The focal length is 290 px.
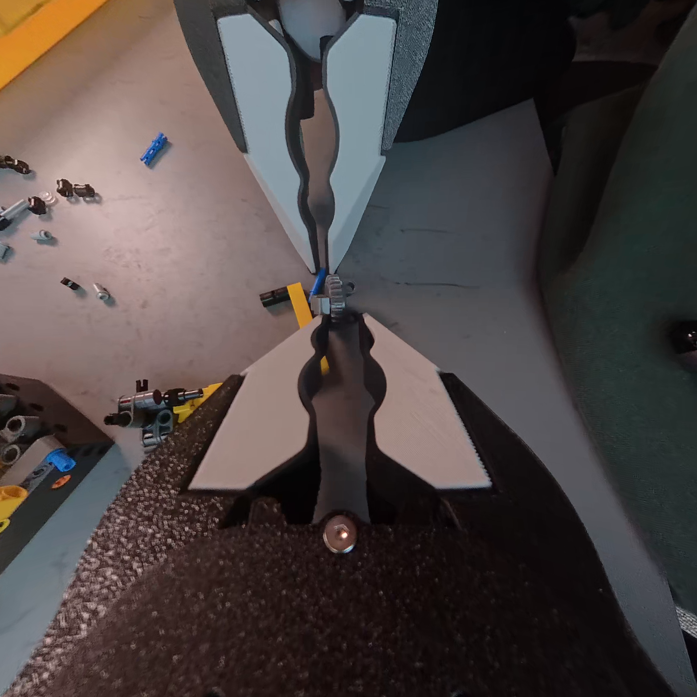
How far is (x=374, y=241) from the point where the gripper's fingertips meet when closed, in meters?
0.061

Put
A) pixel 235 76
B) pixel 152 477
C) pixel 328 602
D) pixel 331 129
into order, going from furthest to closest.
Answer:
pixel 331 129 > pixel 235 76 > pixel 152 477 > pixel 328 602

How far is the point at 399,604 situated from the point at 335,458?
105 millimetres

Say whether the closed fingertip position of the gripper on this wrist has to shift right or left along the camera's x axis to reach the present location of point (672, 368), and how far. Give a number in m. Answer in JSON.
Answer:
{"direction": "right", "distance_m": 0.137}

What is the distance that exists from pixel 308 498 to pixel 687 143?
227 millimetres

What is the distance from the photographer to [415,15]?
3.99 inches

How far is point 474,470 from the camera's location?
0.067 m

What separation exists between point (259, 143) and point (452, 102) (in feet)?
0.470

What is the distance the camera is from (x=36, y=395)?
0.138m

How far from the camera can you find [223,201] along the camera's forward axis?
0.614 ft

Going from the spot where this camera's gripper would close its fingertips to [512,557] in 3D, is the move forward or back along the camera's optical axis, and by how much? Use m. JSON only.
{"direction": "back", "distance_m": 0.100}

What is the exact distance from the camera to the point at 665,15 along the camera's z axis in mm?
255

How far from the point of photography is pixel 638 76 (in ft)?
0.735

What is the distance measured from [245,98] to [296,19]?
3.8cm

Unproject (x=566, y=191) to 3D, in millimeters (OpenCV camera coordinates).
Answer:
(132, -95, 177)

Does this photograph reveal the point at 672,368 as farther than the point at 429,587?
Yes

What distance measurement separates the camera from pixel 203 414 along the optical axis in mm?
81

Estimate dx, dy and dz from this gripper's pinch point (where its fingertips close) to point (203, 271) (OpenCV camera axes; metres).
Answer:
(-0.086, -0.031, 0.021)

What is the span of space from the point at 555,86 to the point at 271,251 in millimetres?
242

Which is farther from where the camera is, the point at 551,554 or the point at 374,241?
the point at 374,241

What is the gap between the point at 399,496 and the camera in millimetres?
74

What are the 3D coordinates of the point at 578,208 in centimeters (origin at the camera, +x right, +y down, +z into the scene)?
(13.2, -8.0, 16.8)

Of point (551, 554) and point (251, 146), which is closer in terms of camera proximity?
point (551, 554)

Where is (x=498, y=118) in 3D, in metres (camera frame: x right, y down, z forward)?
(0.107, -0.163, 0.207)

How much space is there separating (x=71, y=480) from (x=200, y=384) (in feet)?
0.222

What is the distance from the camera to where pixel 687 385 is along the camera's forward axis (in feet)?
0.396

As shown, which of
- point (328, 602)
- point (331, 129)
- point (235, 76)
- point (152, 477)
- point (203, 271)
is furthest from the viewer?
point (331, 129)
